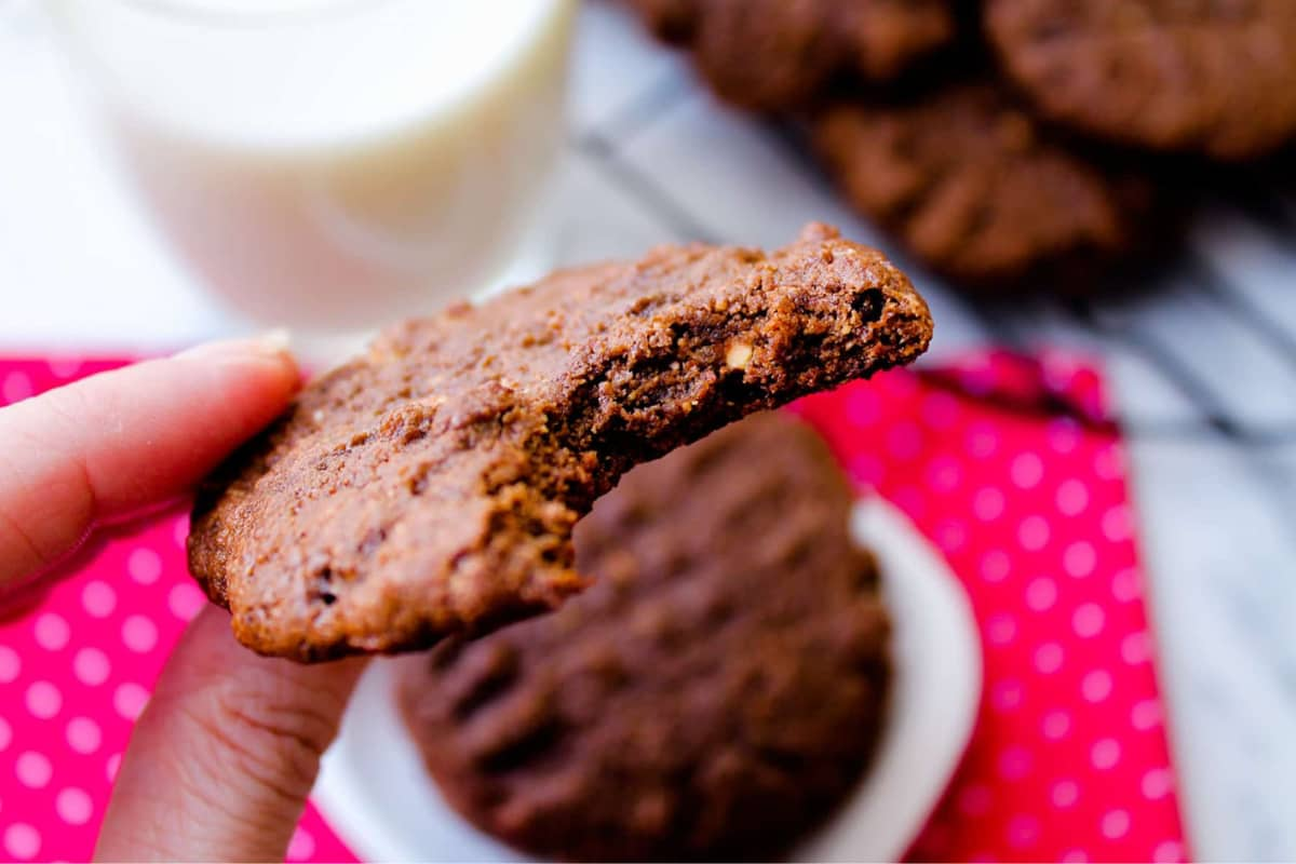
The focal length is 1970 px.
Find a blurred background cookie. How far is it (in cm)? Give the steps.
Location: (979, 184)
Endpoints: (812, 135), (1136, 233)
Size in the image = sqrt((1136 - 812)**2 + (233 - 135)**2) = 338 px
Real size ~ 6.0 cm
Distance from the camera = focal length * real size / size in the image = 1970 * 6.0 / 338 = 35.0 cm
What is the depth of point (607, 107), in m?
0.39
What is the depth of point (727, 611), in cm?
28.6
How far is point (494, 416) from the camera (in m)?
0.20
